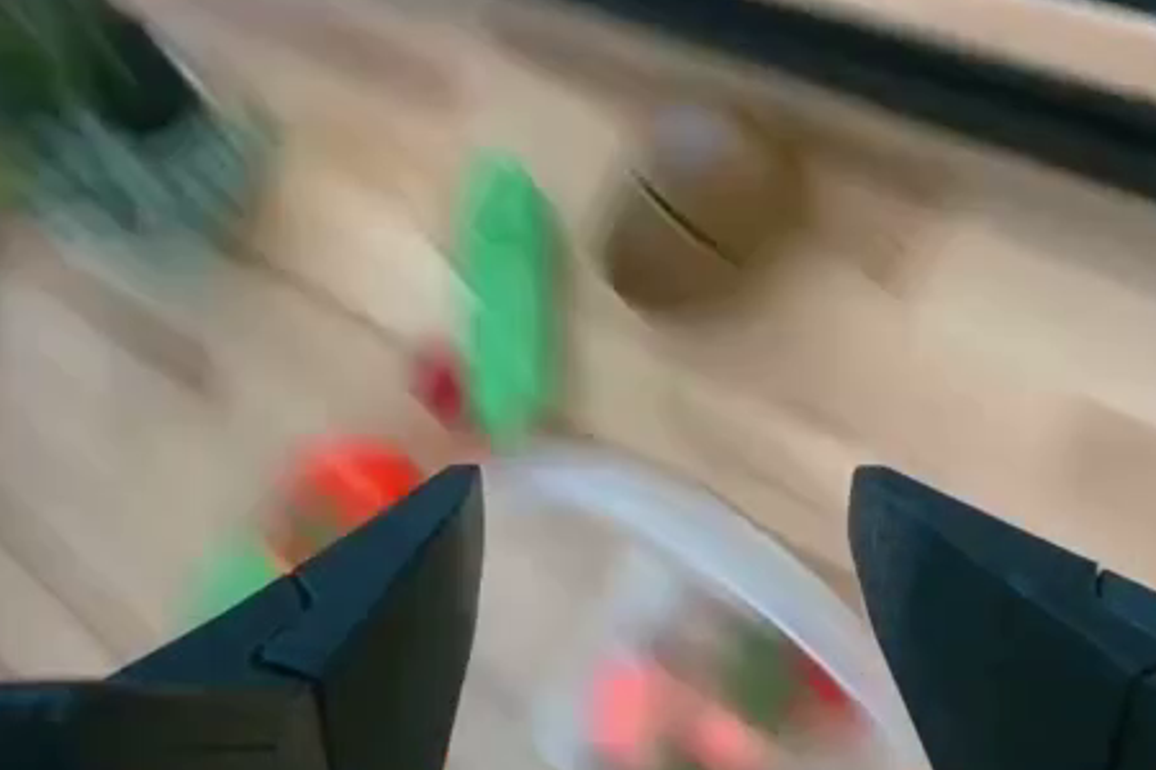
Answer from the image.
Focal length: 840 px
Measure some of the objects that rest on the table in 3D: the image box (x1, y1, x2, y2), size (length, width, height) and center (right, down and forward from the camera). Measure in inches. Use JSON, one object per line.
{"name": "small red object", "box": [794, 649, 855, 729], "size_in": [1.0, 0.4, 1.3], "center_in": [2.9, 3.3, 9.4]}

